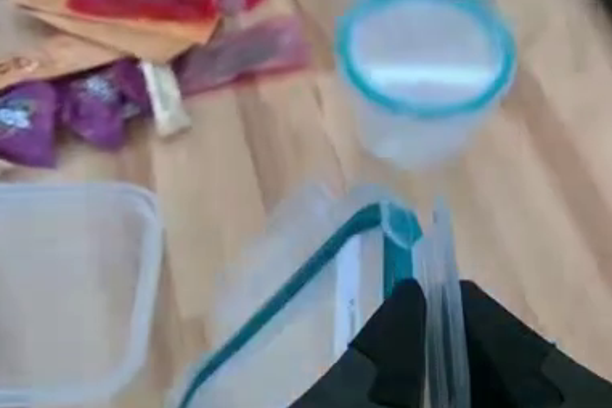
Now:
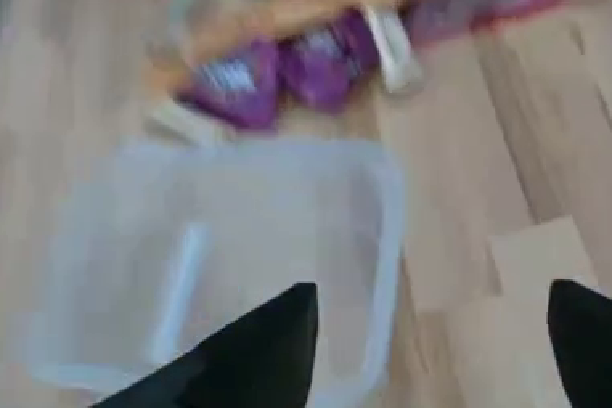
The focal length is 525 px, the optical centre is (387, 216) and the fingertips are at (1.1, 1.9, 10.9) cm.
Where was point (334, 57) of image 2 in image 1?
[111, 100]
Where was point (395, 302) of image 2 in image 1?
[154, 310]
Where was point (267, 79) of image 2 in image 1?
[43, 118]
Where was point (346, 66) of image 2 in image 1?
[121, 108]
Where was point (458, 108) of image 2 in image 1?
[220, 150]
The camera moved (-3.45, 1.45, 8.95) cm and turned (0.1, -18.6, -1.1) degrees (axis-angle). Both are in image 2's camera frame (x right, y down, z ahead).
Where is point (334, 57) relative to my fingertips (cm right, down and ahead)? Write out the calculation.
Match in image 1: (111, 100)
Lens distortion: small
Without the rotation = (111, 100) rotated by (-0.1, 18.6, 1.1) degrees = (305, 110)
Parallax in y = 110 - 57 = 53 px
Pixels from centre = 110 - 216 = -106 px
Depth = (focal length * move down - pixels from centre * move ahead) / parallax = (525 * 1.45 - (-106) * 8.95) / 53 = (761.25 - (-948.7)) / 53 = 1709.95 / 53 = 32.3 cm
Right of the camera = (x - centre x) * depth / focal length = (334 - 387) * 32.3 / 525 = -3.3 cm
Down from the camera = (y - centre y) * depth / focal length = (57 - 216) * 32.3 / 525 = -9.8 cm
Offset = (right, down, depth) - fingertips = (-3.3, -9.8, 32.3) - (1.1, 1.9, 10.9) = (-4.4, -11.7, 21.4) cm
Between the fingers? no
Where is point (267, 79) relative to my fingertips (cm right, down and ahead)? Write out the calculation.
Match in image 1: (43, 118)
Lens distortion: small
Without the rotation = (43, 118) rotated by (-0.1, 18.6, 1.1) degrees = (252, 128)
Parallax in y = 128 - 79 = 49 px
Pixels from centre = 128 - 216 = -88 px
Depth = (focal length * move down - pixels from centre * move ahead) / parallax = (525 * 1.45 - (-88) * 8.95) / 49 = (761.25 - (-787.6)) / 49 = 1548.85 / 49 = 31.6 cm
Right of the camera = (x - centre x) * depth / focal length = (267 - 387) * 31.6 / 525 = -7.2 cm
Down from the camera = (y - centre y) * depth / focal length = (79 - 216) * 31.6 / 525 = -8.2 cm
Offset = (right, down, depth) - fingertips = (-7.2, -8.2, 31.6) - (1.1, 1.9, 10.9) = (-8.3, -10.1, 20.7) cm
Between the fingers? no
